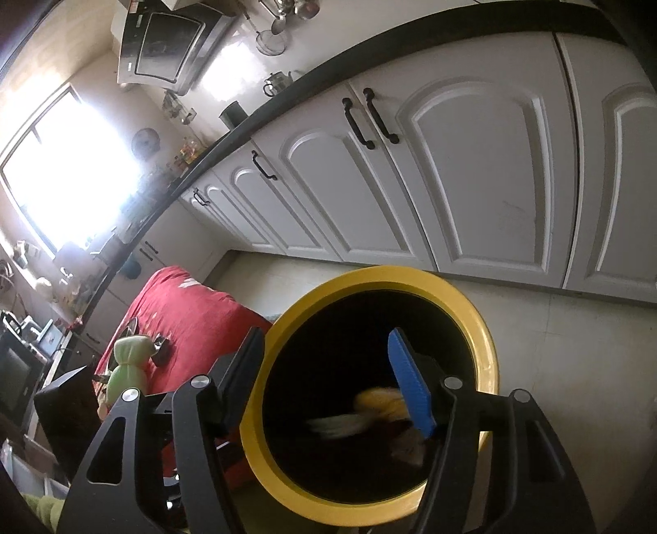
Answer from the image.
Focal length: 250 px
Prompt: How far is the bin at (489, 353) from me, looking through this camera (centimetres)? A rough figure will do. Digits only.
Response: 16

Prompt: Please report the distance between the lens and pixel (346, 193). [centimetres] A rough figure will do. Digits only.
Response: 67

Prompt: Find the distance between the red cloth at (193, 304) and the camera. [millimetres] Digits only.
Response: 368

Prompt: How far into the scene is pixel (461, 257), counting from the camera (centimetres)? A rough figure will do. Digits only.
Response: 61

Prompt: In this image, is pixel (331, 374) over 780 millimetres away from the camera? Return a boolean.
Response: false

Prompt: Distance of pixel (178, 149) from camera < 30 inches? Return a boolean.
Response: false

